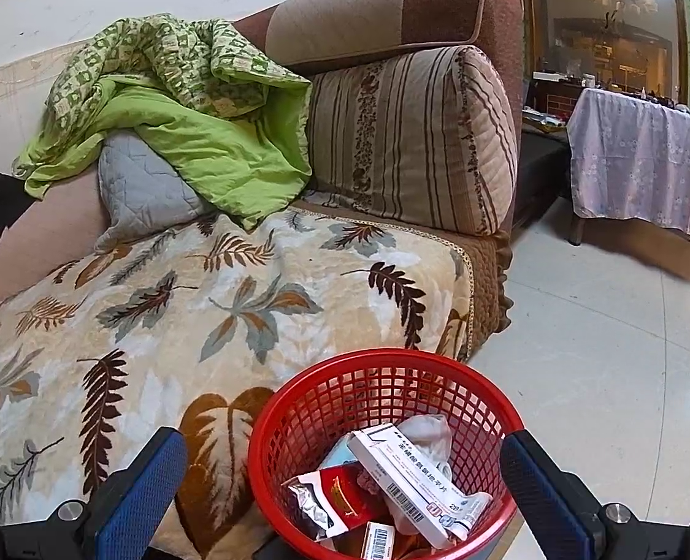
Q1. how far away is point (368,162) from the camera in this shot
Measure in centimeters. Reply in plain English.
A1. Point (368,162) is at a depth of 70.7cm.

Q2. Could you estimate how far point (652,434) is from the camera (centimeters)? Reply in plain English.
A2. The distance between the lens and point (652,434) is 64.1cm.

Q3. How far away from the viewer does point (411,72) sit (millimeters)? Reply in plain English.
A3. Point (411,72) appears at a camera distance of 604mm.

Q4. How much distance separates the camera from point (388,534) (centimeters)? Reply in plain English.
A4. Point (388,534) has a depth from the camera of 24.4cm.

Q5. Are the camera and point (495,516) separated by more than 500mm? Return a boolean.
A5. false

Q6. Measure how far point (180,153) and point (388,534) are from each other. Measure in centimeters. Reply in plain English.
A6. The direct distance between point (180,153) and point (388,534) works out to 81.0cm.

